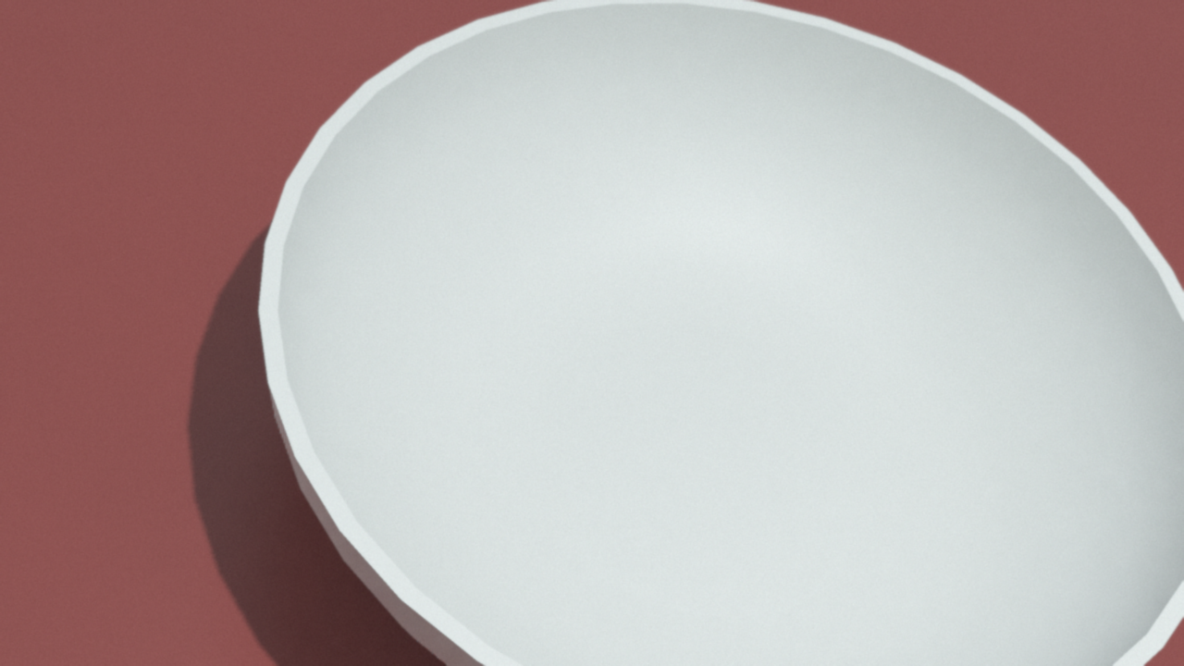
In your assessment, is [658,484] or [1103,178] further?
[1103,178]

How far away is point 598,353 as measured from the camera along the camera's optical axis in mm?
361

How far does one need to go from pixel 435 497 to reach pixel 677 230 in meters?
0.084

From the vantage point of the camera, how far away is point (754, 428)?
14.03 inches

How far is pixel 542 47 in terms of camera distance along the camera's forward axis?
363mm

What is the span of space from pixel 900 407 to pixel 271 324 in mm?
130

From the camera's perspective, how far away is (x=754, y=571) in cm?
33.6

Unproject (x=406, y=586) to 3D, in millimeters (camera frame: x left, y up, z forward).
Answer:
(27, -37, 272)

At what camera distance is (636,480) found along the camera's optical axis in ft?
1.127

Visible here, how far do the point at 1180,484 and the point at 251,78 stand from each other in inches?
8.04

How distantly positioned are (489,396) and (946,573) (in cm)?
8.9

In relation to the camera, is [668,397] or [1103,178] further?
[1103,178]

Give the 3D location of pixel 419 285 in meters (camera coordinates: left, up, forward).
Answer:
(0.032, 0.009, 0.350)

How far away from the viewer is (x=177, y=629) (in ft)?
1.024

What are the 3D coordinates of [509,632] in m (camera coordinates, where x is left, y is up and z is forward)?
(0.014, -0.049, 0.311)

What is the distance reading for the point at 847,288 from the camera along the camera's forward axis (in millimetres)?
378

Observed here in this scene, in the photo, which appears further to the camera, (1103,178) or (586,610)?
(1103,178)

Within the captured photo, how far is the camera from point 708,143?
38.1 centimetres

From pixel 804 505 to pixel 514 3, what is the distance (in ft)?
0.476

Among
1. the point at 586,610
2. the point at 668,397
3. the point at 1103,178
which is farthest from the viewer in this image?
the point at 1103,178

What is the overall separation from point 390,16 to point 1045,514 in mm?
180

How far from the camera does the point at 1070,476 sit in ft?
1.132

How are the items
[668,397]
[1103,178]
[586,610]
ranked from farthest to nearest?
[1103,178] > [668,397] > [586,610]
